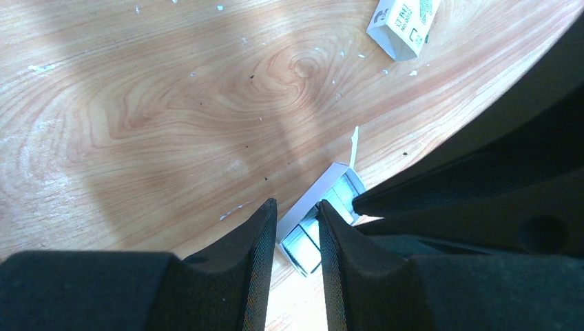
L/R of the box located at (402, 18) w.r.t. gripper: right
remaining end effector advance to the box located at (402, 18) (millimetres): 82
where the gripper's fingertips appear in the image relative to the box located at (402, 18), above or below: below
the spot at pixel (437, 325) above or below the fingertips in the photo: below
